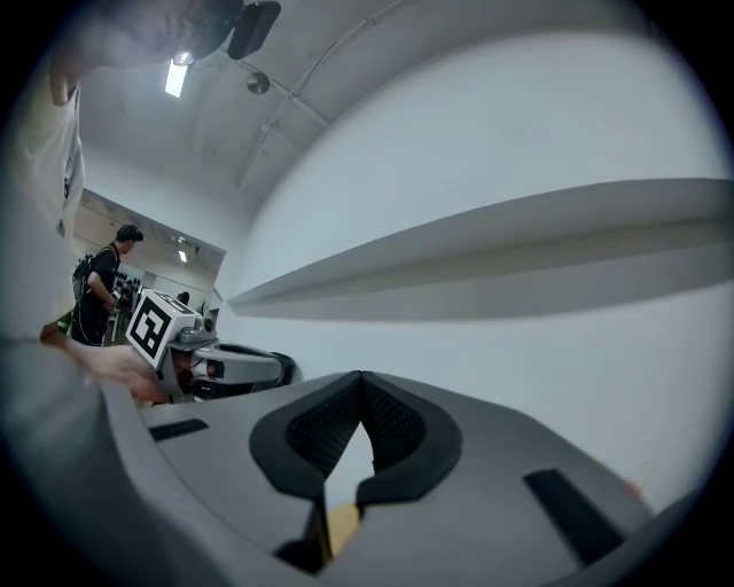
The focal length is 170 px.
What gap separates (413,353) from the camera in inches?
16.15

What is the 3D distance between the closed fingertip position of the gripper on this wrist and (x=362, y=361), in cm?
43.0

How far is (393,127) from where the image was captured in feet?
1.692

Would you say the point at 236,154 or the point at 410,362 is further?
the point at 236,154

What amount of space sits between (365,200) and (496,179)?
12.92 inches

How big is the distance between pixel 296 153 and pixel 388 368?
2315 millimetres

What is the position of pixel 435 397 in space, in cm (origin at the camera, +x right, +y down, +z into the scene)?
(3.4, 5.1, 7.0)

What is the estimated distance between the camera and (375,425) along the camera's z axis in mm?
87

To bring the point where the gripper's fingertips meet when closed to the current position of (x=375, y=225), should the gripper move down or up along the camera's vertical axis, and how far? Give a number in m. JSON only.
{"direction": "up", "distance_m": 0.200}

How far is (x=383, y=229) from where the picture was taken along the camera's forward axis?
37.1 cm

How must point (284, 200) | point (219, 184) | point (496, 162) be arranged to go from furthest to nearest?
point (219, 184) > point (284, 200) > point (496, 162)

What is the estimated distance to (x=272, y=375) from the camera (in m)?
0.176

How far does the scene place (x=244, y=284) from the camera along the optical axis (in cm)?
121.2

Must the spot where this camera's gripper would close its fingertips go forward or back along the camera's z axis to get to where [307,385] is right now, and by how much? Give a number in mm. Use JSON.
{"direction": "back", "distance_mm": 21}

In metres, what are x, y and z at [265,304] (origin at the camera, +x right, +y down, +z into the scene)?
(-0.735, 0.123, 1.198)

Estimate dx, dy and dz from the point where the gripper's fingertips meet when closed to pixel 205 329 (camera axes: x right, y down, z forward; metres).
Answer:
(-0.200, 0.002, 0.072)

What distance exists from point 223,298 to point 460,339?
2536mm

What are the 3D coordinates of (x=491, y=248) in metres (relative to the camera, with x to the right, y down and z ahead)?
(0.293, -0.091, 0.341)

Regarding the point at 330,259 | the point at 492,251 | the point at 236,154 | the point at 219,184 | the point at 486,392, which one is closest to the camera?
the point at 486,392

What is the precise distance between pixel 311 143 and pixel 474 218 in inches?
78.73

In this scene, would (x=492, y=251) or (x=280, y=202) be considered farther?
(x=280, y=202)

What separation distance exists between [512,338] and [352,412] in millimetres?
359

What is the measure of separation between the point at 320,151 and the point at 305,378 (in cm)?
142.0

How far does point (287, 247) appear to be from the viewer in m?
0.756

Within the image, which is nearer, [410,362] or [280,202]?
[410,362]

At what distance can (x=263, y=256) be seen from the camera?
105.0 centimetres

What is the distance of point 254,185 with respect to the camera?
2108mm
